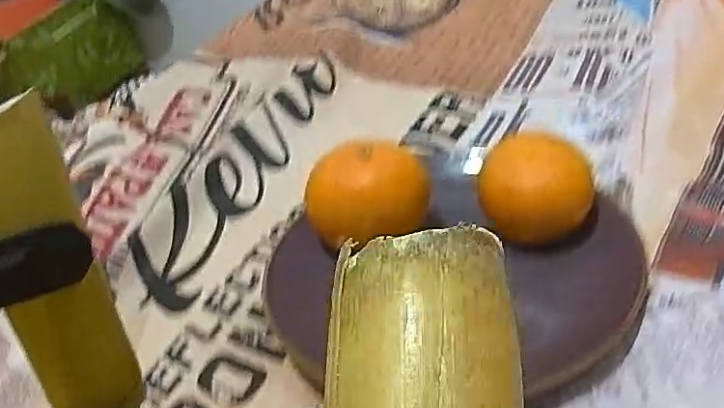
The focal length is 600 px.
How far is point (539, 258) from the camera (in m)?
0.311
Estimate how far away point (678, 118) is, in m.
0.361
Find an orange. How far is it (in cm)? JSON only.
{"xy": [366, 189], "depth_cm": 30.0}
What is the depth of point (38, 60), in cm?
119.1
